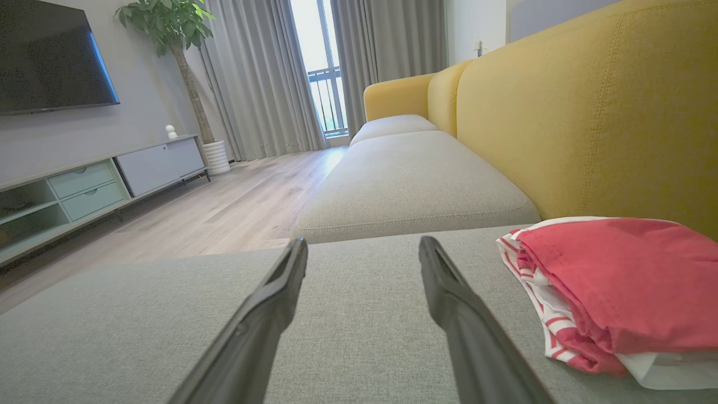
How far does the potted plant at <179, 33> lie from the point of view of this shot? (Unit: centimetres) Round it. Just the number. 263
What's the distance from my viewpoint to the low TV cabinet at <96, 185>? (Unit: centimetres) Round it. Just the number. 179
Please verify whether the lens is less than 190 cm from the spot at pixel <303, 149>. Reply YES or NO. NO
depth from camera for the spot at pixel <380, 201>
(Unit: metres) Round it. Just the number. 0.63
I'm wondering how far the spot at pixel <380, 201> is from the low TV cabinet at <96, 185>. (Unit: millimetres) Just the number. 2159
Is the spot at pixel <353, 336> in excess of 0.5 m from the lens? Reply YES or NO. NO
